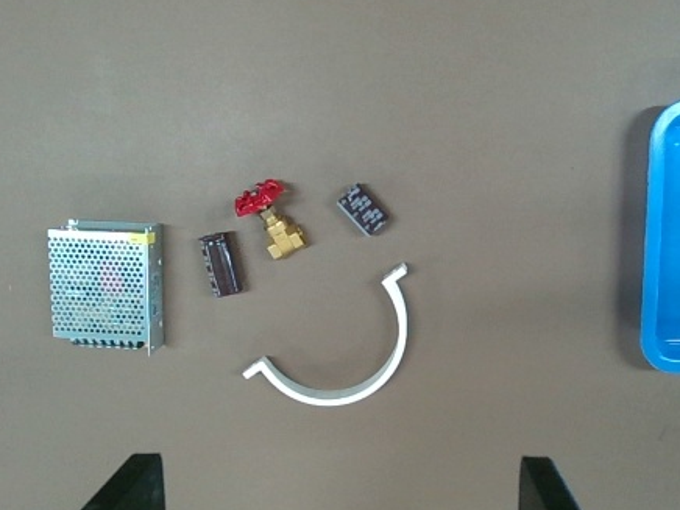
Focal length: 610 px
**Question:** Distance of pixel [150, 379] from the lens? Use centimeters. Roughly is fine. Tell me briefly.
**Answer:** From the viewpoint of this photo, pixel [150, 379] is 66 cm away.

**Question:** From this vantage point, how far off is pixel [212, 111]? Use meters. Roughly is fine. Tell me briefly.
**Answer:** Relative to the camera, pixel [212, 111] sits at a depth of 0.61 m.

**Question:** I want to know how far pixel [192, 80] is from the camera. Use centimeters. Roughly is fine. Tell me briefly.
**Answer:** Pixel [192, 80] lies at roughly 61 cm from the camera.

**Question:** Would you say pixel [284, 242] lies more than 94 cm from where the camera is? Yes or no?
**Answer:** no

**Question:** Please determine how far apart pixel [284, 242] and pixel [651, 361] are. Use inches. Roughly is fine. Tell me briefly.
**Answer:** The segment joining pixel [284, 242] and pixel [651, 361] has a length of 15 in.

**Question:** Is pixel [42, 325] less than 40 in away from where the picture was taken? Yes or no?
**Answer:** yes

